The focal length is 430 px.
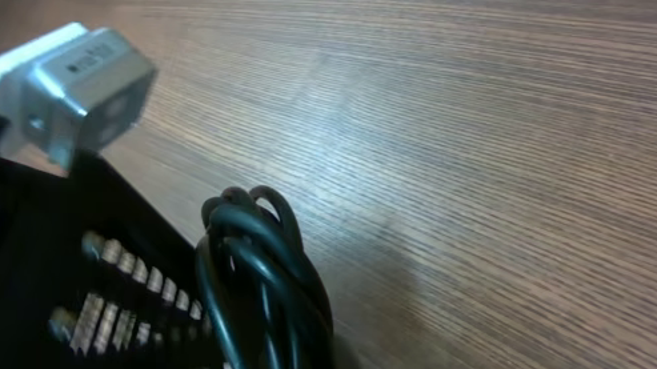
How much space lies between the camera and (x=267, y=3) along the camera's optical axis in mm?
353

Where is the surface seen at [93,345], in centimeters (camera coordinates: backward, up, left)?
(-10.3, -4.0, 5.8)

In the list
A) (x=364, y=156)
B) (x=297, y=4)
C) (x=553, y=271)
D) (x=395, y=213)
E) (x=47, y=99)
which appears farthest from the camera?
(x=297, y=4)

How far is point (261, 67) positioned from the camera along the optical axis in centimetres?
32.8

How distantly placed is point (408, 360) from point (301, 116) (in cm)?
16.6

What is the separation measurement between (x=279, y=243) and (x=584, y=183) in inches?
6.43

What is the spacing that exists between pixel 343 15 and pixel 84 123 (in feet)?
0.701

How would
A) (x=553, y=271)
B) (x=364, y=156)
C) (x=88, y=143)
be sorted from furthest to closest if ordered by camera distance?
(x=364, y=156) → (x=553, y=271) → (x=88, y=143)

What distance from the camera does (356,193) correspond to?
25.2 centimetres

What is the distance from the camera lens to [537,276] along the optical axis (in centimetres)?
19.5

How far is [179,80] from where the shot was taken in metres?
0.369

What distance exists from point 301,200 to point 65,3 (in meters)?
0.485

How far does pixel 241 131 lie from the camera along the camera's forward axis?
313 millimetres

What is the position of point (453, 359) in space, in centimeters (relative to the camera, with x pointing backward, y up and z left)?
(-19.7, -8.0, -5.7)

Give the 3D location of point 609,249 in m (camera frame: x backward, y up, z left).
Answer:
(-0.187, -0.028, -0.120)

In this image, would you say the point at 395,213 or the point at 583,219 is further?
the point at 395,213

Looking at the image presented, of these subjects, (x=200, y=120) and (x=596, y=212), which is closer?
(x=596, y=212)

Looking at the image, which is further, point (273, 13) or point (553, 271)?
point (273, 13)

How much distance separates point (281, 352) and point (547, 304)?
0.152m

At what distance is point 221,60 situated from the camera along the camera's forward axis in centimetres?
35.3

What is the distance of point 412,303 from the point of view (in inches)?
8.45

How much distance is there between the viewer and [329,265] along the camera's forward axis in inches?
9.53

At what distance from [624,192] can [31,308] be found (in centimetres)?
22.2
